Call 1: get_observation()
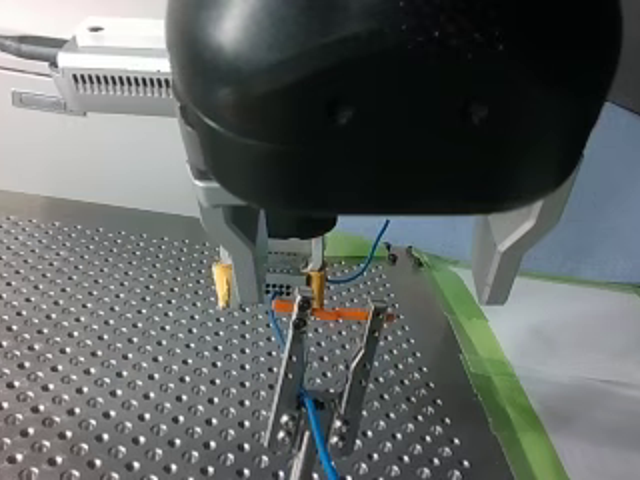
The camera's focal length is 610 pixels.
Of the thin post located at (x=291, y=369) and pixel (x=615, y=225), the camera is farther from pixel (x=615, y=225).
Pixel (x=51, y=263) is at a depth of 52 cm.
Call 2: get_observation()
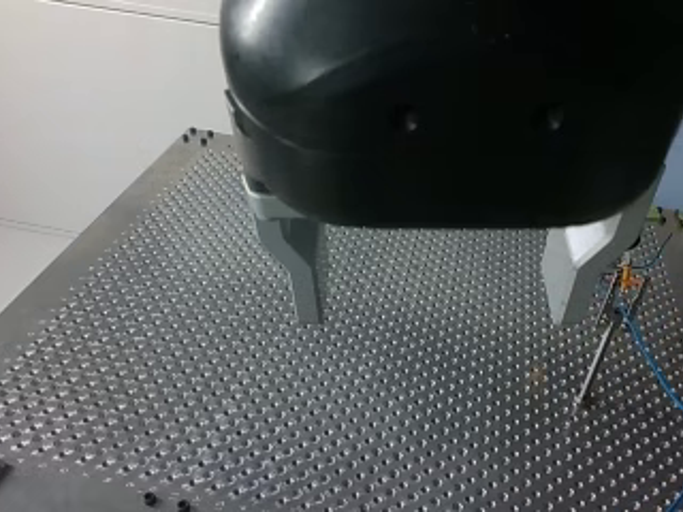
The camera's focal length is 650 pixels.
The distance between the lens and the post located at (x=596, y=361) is 63 cm.
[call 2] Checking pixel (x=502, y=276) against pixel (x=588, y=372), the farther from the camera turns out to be pixel (x=502, y=276).
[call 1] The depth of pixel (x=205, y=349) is 44 cm.
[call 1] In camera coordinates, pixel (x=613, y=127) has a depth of 103 cm.
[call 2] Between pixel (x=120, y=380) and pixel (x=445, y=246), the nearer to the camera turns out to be pixel (x=120, y=380).
